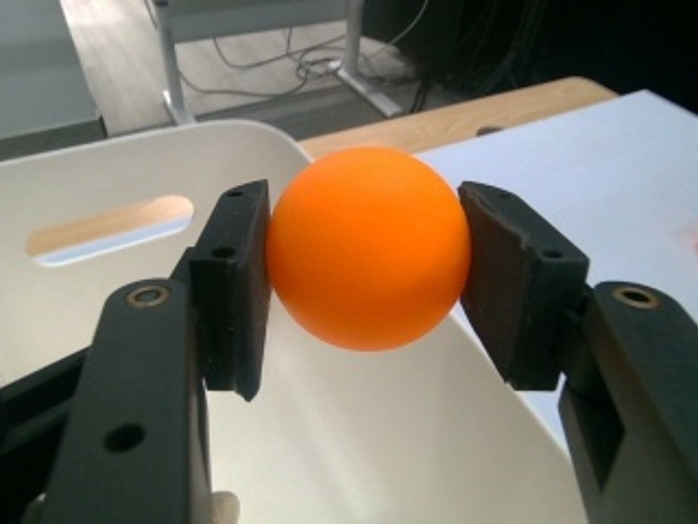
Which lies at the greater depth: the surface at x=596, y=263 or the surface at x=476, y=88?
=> surface at x=476, y=88
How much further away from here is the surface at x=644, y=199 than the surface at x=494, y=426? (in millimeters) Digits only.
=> 323
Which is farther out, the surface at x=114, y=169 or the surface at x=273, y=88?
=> surface at x=273, y=88
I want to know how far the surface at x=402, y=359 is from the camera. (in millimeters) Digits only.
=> 194
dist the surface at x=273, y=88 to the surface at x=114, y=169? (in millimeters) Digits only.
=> 1963
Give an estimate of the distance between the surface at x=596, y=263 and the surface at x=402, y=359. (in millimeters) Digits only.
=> 281
